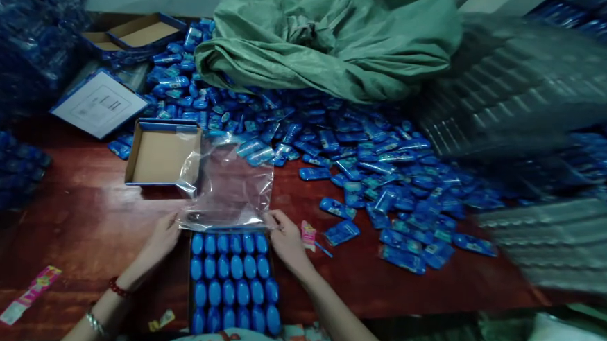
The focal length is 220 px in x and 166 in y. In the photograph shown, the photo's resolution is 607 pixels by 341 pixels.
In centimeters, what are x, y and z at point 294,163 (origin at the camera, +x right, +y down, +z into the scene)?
(-2.3, -2.1, 55.8)

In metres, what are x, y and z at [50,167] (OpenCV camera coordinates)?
(-0.539, 0.002, 0.333)

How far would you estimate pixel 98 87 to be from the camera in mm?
316

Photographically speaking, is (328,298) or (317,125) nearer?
(328,298)

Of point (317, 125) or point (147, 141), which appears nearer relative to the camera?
point (147, 141)

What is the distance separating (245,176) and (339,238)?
0.761 ft

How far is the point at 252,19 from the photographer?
36.8 centimetres

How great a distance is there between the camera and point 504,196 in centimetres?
69.7

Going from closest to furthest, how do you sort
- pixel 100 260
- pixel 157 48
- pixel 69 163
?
pixel 100 260 < pixel 69 163 < pixel 157 48

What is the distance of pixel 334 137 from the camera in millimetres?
557

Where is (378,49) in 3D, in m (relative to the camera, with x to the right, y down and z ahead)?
(0.146, -0.323, 0.484)

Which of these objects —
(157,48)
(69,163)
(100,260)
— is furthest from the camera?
(157,48)

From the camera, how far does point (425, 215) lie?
539 millimetres

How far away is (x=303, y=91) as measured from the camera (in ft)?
1.791

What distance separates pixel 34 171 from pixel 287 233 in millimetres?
519

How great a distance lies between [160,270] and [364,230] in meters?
0.406

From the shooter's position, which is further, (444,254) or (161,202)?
(444,254)

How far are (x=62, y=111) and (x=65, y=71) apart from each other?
0.450 feet

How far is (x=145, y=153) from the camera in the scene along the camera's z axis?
0.377 meters

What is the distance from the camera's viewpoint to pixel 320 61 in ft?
1.202

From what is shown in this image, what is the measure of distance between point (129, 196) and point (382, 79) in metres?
0.596

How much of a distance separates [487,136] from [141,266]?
65.7 centimetres

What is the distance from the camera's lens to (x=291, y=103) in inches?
22.12
